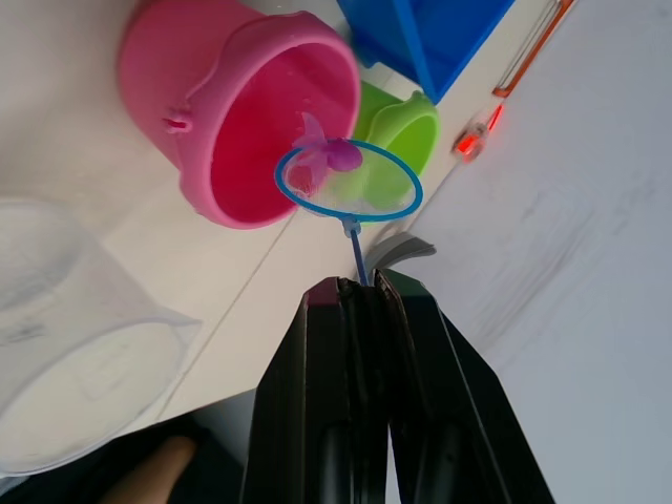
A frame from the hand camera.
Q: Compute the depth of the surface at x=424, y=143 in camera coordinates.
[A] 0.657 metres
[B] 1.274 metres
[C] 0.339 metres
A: [C]
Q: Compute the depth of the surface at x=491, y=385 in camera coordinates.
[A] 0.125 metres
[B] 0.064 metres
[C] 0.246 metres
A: [B]
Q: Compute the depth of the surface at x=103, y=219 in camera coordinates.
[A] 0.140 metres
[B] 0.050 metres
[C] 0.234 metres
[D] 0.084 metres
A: [C]
